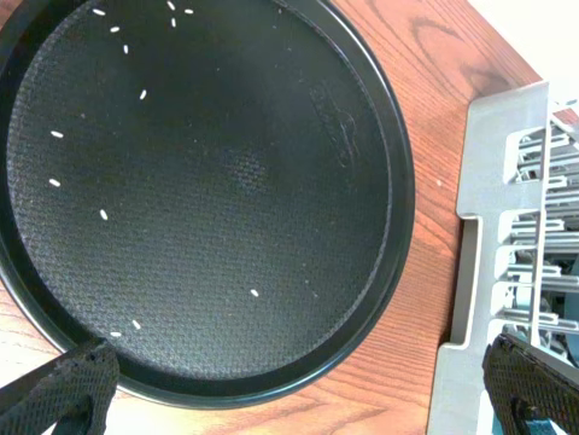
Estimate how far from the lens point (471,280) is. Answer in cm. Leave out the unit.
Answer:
43.6
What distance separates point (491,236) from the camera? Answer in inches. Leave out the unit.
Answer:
17.0
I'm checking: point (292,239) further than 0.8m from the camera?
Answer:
No
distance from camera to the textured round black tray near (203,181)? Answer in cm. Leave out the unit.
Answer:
30.7
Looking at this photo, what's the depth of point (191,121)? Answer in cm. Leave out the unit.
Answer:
30.5
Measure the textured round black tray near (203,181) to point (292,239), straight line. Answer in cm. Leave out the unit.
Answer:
9.3
